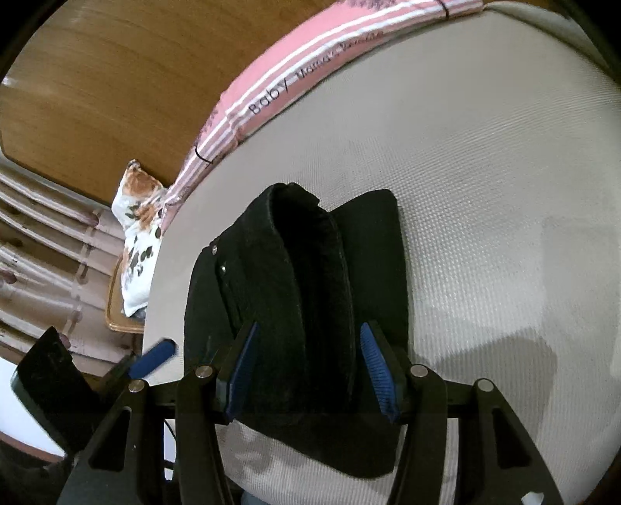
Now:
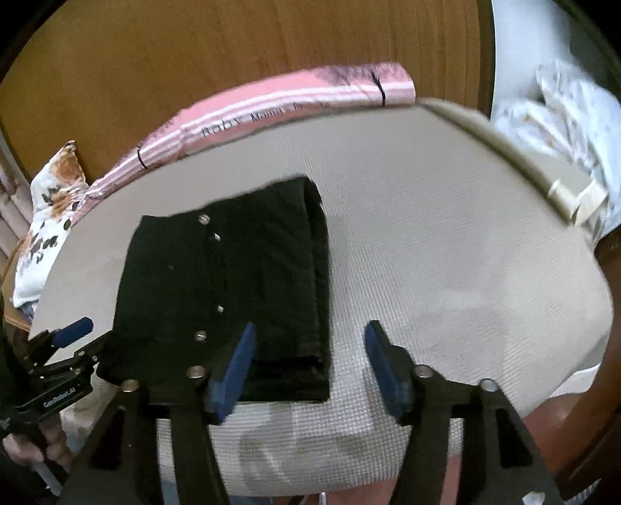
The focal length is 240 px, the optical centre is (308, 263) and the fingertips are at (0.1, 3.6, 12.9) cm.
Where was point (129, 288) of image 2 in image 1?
[189, 318]
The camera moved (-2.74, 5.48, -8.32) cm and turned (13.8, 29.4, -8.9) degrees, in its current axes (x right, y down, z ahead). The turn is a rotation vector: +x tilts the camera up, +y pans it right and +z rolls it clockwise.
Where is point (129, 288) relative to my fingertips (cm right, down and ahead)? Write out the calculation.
In image 1: (189, 318)
Lens distortion: too large to triangulate
Estimated depth ≈ 21.1 cm
Right of the camera ≈ -19.9 cm
Down from the camera ≈ 2.7 cm
From the fingertips = (right, down, depth) − fingertips = (-19.9, 2.7, 21.1) − (0.1, 3.6, 12.9) = (-20.0, -0.9, 8.2) cm
Would closing now pinch that exact spot? no
